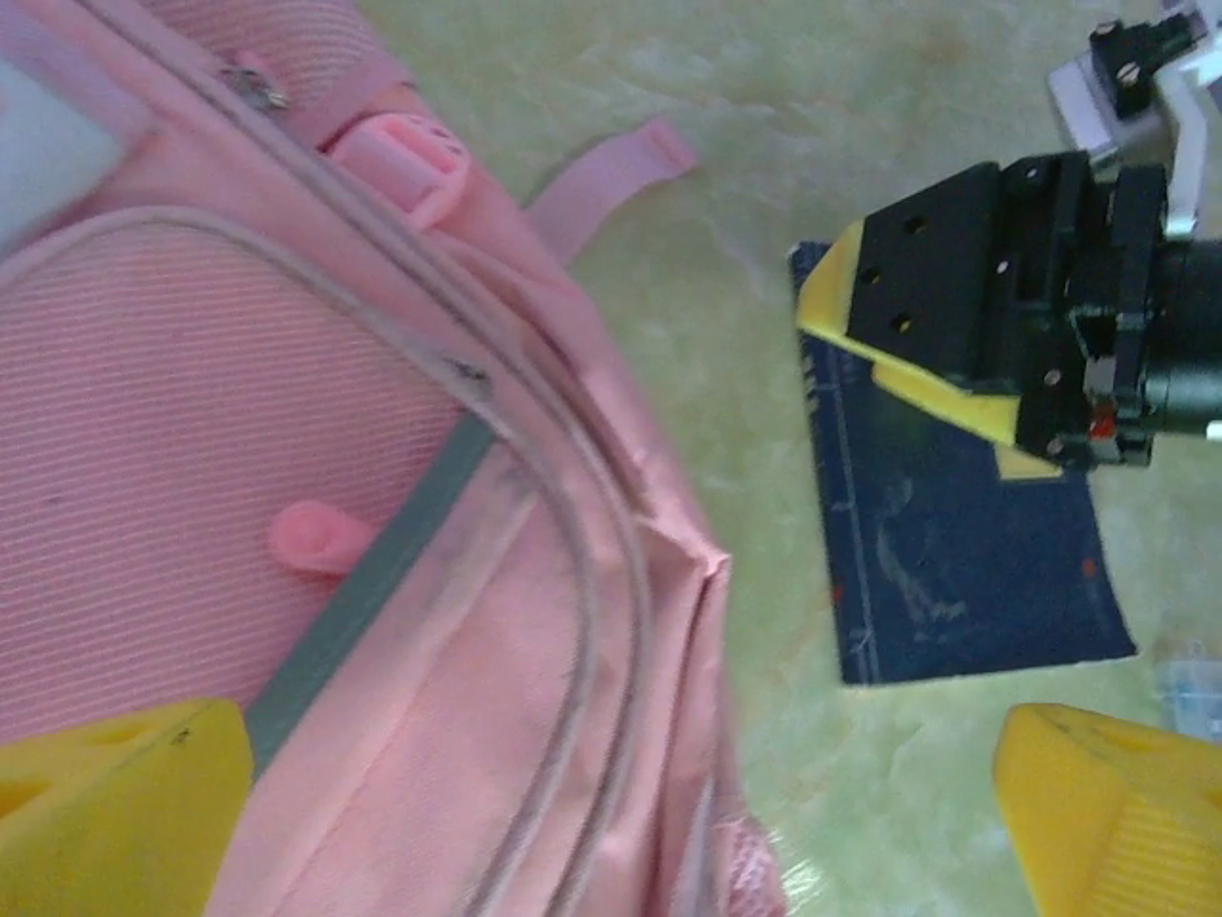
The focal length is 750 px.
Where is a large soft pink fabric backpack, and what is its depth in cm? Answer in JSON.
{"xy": [340, 476], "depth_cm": 16.5}
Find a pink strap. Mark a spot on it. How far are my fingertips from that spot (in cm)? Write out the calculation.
Where the fingertips would meet: at (619, 692), depth ~ 9.5 cm
Pink strap: at (625, 163), depth ~ 30.7 cm
Forward = object depth - fingertip depth = 30.7 - 9.5 = 21.2 cm
Right of the fingertips ~ 0.5 cm
Down from the fingertips ~ -15.0 cm
Straight-line distance = sqrt(forward**2 + right**2 + down**2) = sqrt(21.2**2 + 0.5**2 + (-15.0)**2) = 26.0 cm
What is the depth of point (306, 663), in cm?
14.5
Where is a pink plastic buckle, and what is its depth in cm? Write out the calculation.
Position in the image: (401, 153)
Edge pixels: (362, 122), (457, 199)
Apparent size = sqrt((457 - 362)**2 + (199 - 122)**2) = 122 px
Actual size ~ 3.3 cm
Depth = focal length * actual size / apparent size = 750 * 3.3 / 122 = 20.3 cm
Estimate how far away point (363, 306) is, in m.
0.172
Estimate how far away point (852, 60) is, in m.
0.371
